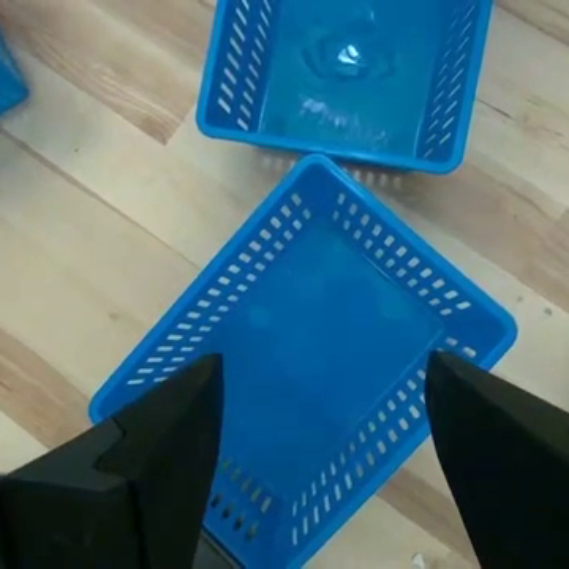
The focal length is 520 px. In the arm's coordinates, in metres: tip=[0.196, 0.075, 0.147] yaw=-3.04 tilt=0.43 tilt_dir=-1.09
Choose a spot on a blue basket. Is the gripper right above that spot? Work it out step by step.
Blue basket: pixel (313, 339)
Spot straight below the gripper: (350, 332)
Error right in the image ~ -0.020 m
Error up in the image ~ -0.004 m
Image right, in the arm's axes = (cos(yaw), sin(yaw)) = (cos(-3.04), sin(-3.04)) = (-0.995, -0.101)
Image up, in the arm's axes = (-sin(yaw), cos(yaw)) = (0.101, -0.995)
Move = error right * image right + error up * image up = -0.020 * (-0.995, -0.101) + (-0.004) * (0.101, -0.995) = (0.019, 0.006) m
New position = tip + move = (0.196, 0.075) + (0.019, 0.006) = (0.215, 0.081) m
Length of the move = sqrt(0.019**2 + 0.006**2) = 0.01992 m
Lined up (within 0.02 m)? 0.01992 < 0.02, so yes
